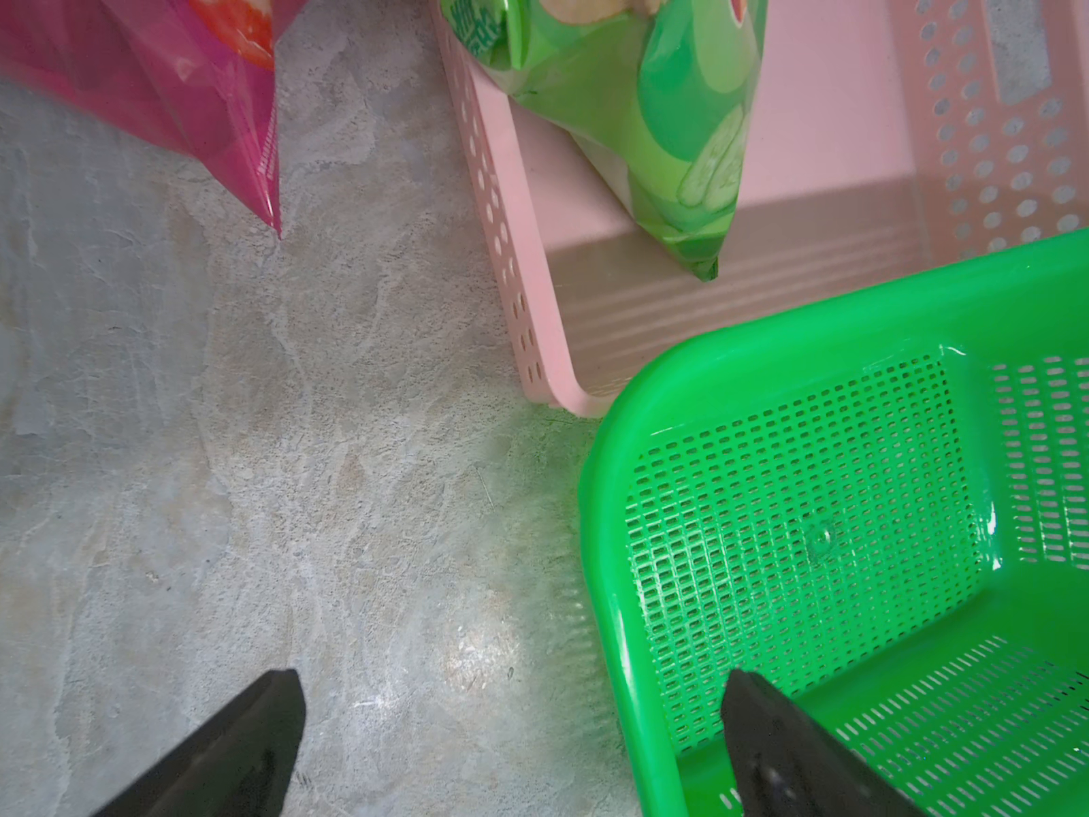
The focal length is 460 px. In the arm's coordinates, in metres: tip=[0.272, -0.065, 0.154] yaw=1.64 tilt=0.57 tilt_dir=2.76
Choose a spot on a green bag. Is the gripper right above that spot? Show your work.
Green bag: at (638, 72)
Where the gripper would land: (443, 540)
Offset right in the image ~ 0.041 m
Offset up in the image ~ 0.144 m
Image right, in the arm's axes = (cos(yaw), sin(yaw)) = (cos(1.64), sin(1.64)) = (-0.069, 0.998)
Image up, in the arm's axes = (-sin(yaw), cos(yaw)) = (-0.998, -0.069)
Move = offset right * image right + offset up * image up = 0.041 * (-0.069, 0.998) + 0.144 * (-0.998, -0.069) = (-0.147, 0.031) m
Target = tip + move = (0.272, -0.065) + (-0.147, 0.031) = (0.125, -0.034) m
Distance to move = sqrt((-0.147)**2 + 0.031**2) = 0.150 m
Lined up (within 0.02 m)? 0.150 >= 0.02, so no
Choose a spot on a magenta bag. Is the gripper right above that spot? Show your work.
Magenta bag: at (167, 66)
Where the gripper would land: (443, 540)
Offset right in the image ~ -0.087 m
Offset up in the image ~ 0.145 m
Image right, in the arm's axes = (cos(yaw), sin(yaw)) = (cos(1.64), sin(1.64)) = (-0.069, 0.998)
Image up, in the arm's axes = (-sin(yaw), cos(yaw)) = (-0.998, -0.069)
Move = offset right * image right + offset up * image up = -0.087 * (-0.069, 0.998) + 0.145 * (-0.998, -0.069) = (-0.139, -0.097) m
Target = tip + move = (0.272, -0.065) + (-0.139, -0.097) = (0.133, -0.162) m
Distance to move = sqrt((-0.139)**2 + (-0.097)**2) = 0.169 m
Lined up (within 0.02 m)? 0.169 >= 0.02, so no
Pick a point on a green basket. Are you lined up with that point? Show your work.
Green basket: at (883, 483)
Where the gripper would land: (443, 540)
Offset right in the image ~ 0.286 m
Offset up in the image ~ 0.020 m
Image right, in the arm's axes = (cos(yaw), sin(yaw)) = (cos(1.64), sin(1.64)) = (-0.069, 0.998)
Image up, in the arm's axes = (-sin(yaw), cos(yaw)) = (-0.998, -0.069)
Move = offset right * image right + offset up * image up = 0.286 * (-0.069, 0.998) + 0.020 * (-0.998, -0.069) = (-0.040, 0.284) m
Target = tip + move = (0.272, -0.065) + (-0.040, 0.284) = (0.232, 0.219) m
Distance to move = sqrt((-0.040)**2 + 0.284**2) = 0.287 m
Lined up (within 0.02 m)? 0.287 >= 0.02, so no
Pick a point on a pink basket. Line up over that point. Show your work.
Pink basket: at (929, 146)
Where the gripper would land: (443, 540)
Offset right in the image ~ 0.319 m
Offset up in the image ~ 0.231 m
Image right, in the arm's axes = (cos(yaw), sin(yaw)) = (cos(1.64), sin(1.64)) = (-0.069, 0.998)
Image up, in the arm's axes = (-sin(yaw), cos(yaw)) = (-0.998, -0.069)
Move = offset right * image right + offset up * image up = 0.319 * (-0.069, 0.998) + 0.231 * (-0.998, -0.069) = (-0.253, 0.302) m
Target = tip + move = (0.272, -0.065) + (-0.253, 0.302) = (0.019, 0.237) m
Distance to move = sqrt((-0.253)**2 + 0.302**2) = 0.394 m
Already lined up (within 0.02 m)? 0.394 >= 0.02, so no
